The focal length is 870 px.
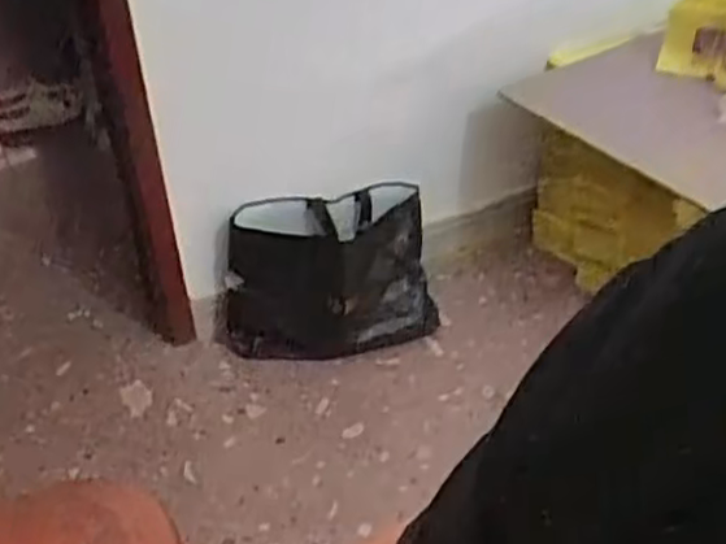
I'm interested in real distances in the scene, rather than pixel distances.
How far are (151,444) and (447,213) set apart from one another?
738 millimetres

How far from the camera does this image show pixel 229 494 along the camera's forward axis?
1368 mm

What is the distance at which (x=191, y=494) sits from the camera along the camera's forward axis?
53.66 inches

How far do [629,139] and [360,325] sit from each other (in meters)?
0.544

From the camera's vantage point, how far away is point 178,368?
61.95 inches

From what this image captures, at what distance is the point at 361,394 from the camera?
59.95 inches

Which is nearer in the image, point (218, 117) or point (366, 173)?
point (218, 117)

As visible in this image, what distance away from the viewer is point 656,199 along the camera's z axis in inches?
63.43

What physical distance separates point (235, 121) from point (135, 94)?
179 mm

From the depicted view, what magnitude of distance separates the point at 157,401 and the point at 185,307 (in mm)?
185

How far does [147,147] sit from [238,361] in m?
0.446

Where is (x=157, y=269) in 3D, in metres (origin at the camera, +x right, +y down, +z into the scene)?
(-0.367, -0.005, 1.548)

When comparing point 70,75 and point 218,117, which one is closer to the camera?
point 218,117

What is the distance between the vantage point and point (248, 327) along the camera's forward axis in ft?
5.240

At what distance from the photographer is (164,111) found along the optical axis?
1.265m

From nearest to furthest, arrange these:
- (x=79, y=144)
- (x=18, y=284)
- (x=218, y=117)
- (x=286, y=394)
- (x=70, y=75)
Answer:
(x=218, y=117) → (x=79, y=144) → (x=286, y=394) → (x=18, y=284) → (x=70, y=75)

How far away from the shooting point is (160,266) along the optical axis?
5.082 ft

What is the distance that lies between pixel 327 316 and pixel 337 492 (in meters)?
0.324

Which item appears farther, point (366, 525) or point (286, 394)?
point (286, 394)

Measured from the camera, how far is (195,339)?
1619 mm

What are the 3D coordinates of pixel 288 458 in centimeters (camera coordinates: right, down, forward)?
(-12.0, 30.4, 141.5)

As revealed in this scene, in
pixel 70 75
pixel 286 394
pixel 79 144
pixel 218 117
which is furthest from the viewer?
pixel 70 75

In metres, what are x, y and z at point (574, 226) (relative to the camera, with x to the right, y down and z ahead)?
(0.425, -0.091, 1.777)
